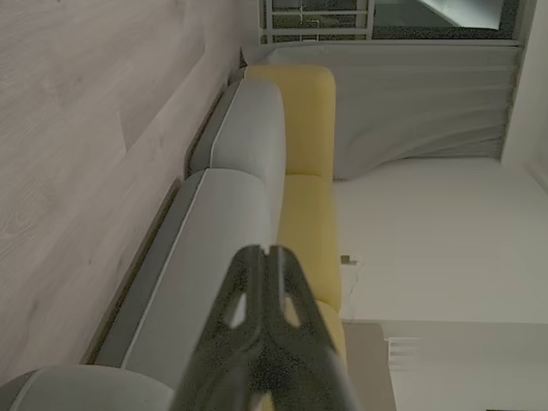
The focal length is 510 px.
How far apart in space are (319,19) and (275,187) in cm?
224.0

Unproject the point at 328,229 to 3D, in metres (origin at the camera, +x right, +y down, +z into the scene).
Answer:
(0.292, 0.130, 2.762)

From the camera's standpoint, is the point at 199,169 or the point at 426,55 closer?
the point at 199,169

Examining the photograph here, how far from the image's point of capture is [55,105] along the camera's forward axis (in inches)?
40.79

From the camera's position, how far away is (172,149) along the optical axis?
1.943m

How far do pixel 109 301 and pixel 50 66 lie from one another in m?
0.624

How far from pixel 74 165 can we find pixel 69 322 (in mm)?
345

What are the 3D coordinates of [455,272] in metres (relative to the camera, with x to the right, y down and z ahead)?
(1.054, 0.390, 2.960)

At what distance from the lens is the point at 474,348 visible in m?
2.677

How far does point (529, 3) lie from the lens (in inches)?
147.95

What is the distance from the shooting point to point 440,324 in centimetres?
261.0

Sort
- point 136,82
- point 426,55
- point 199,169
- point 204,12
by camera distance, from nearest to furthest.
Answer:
point 136,82 < point 199,169 < point 204,12 < point 426,55

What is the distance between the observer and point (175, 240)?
5.002 ft

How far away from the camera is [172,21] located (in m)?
1.911

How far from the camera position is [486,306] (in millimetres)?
2703

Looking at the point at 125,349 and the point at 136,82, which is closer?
the point at 125,349

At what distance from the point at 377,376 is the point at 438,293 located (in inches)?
30.70

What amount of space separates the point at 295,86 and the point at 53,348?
2.411 meters

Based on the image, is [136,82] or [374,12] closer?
[136,82]

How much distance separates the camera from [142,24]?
5.134ft

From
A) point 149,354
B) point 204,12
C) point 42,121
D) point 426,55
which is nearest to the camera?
point 42,121

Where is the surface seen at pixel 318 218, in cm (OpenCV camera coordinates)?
(24.1, 7.0, 283.1)

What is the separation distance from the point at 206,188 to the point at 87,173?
662 millimetres
